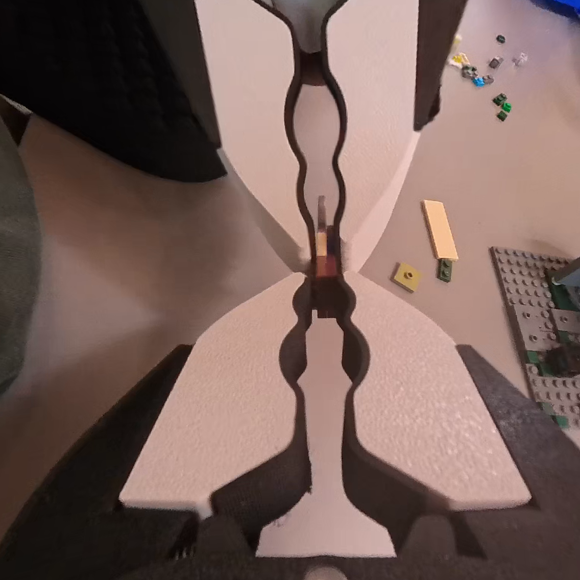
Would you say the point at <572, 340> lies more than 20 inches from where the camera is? no
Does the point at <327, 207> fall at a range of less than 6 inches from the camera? no
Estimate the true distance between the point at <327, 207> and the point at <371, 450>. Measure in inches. about 8.4 inches
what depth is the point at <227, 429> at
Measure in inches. about 3.0 inches
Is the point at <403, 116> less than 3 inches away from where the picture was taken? no
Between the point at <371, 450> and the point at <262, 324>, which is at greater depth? the point at <262, 324>
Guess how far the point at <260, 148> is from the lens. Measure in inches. about 5.2 inches
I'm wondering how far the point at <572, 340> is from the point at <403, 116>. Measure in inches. about 8.9 inches
